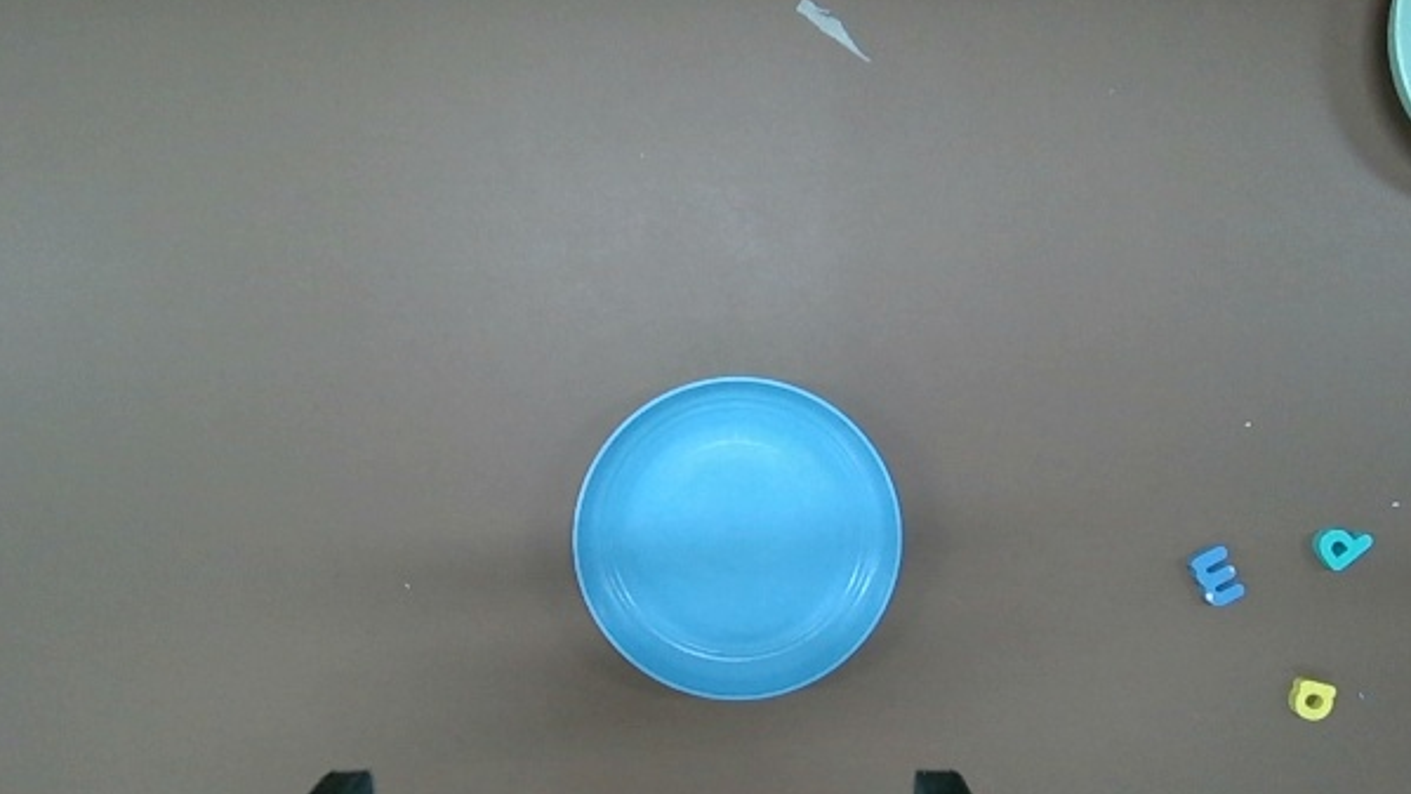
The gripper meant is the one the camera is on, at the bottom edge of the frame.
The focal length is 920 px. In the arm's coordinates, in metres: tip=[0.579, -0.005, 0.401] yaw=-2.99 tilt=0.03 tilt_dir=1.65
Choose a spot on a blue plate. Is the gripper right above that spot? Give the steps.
Blue plate: at (740, 538)
Spot straight below the gripper: (690, 468)
Offset right in the picture ≈ 0.031 m
Offset up in the picture ≈ -0.044 m
Picture right, in the arm's axes = (cos(yaw), sin(yaw)) = (cos(-2.99), sin(-2.99)) = (-0.989, -0.151)
Picture up, in the arm's axes = (-sin(yaw), cos(yaw)) = (0.151, -0.989)
Move = offset right × picture right + offset up × picture up = 0.031 × (-0.989, -0.151) + (-0.044) × (0.151, -0.989) = (-0.037, 0.039) m
Goal = tip + move = (0.579, -0.005) + (-0.037, 0.039) = (0.542, 0.034) m
Length of the move = √((-0.037)² + 0.039²) = 0.054 m
Lined up (within 0.02 m)? 0.054 ≥ 0.02, so no
